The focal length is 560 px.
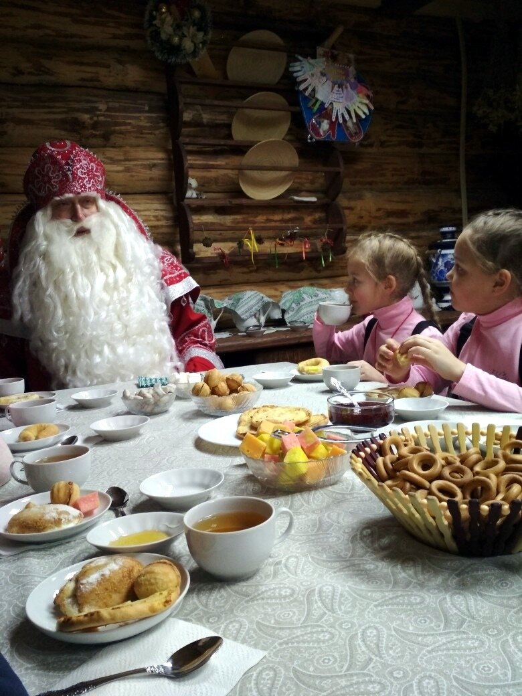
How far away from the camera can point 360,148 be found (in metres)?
4.11

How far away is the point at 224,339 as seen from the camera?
3.36m

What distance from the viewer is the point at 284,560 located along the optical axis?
29.5 inches

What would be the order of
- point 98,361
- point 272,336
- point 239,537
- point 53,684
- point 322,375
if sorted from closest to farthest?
point 53,684 < point 239,537 < point 322,375 < point 98,361 < point 272,336

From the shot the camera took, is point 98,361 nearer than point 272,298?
Yes

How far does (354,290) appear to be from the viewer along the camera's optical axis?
2469 mm

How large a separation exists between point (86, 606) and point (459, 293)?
1550 millimetres

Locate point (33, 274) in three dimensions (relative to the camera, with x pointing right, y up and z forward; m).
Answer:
(-1.01, 0.33, 2.50)

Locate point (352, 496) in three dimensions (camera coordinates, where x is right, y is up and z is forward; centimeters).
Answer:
(15, -25, 94)

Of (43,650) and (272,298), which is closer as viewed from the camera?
(43,650)

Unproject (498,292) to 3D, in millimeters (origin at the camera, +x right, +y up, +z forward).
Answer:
(753, 175, 1771)

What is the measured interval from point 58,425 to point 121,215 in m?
1.45

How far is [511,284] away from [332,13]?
9.95ft

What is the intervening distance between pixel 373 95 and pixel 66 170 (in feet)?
8.44

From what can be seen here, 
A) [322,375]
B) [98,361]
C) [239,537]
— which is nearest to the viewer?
[239,537]

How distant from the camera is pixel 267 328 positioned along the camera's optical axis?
369 centimetres

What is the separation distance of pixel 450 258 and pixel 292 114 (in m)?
1.47

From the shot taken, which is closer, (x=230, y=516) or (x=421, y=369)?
(x=230, y=516)

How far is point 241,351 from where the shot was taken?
338cm

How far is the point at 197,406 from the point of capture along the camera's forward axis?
159 centimetres

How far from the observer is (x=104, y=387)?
78.8 inches

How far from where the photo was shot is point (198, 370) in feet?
8.23

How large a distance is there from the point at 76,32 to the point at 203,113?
2.75ft
